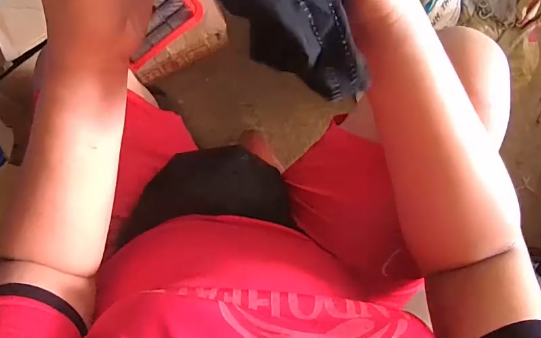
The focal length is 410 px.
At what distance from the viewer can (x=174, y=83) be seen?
1.053 meters

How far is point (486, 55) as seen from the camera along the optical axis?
34.8cm

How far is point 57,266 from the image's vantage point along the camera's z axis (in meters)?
0.321

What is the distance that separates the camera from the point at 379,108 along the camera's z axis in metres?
0.286

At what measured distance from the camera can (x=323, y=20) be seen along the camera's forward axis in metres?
0.197

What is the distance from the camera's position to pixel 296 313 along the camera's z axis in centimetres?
30.0

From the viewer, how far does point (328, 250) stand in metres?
0.416

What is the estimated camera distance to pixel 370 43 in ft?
0.821

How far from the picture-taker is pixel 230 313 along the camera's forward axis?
277mm
